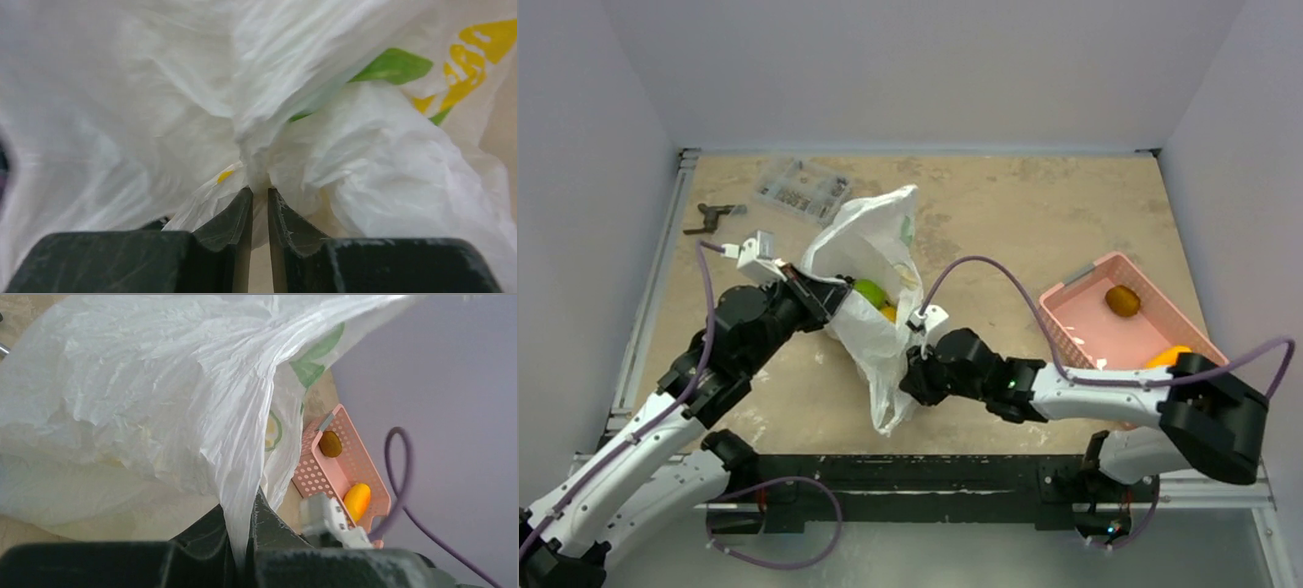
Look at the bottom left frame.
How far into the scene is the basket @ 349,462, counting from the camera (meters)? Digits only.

0.717

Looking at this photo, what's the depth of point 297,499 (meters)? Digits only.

0.576

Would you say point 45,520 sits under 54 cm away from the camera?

Yep

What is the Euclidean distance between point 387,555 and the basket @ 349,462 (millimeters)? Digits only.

717

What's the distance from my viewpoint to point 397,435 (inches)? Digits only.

29.7

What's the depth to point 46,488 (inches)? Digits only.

9.8

